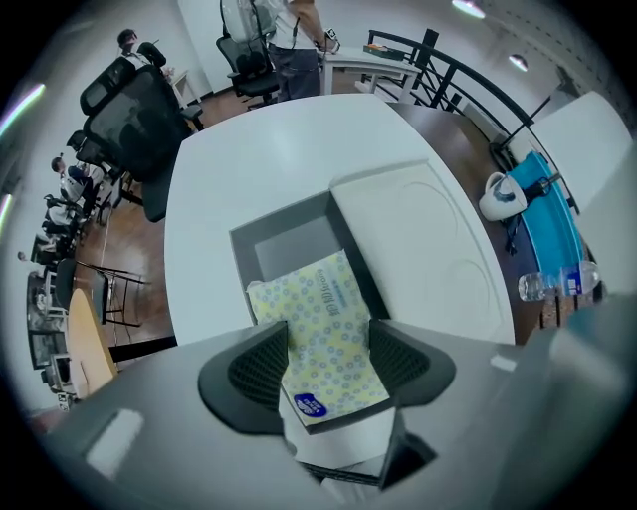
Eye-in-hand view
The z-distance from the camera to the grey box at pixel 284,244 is 20.2 cm.
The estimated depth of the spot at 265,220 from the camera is 16.0 cm.
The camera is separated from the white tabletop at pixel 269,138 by 26.3 cm.
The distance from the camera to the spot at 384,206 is 14.3 cm.
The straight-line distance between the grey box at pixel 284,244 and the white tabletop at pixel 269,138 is 24.3 cm.
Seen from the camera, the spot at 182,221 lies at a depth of 21.1 cm.
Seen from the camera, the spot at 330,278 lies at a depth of 11.0 cm.
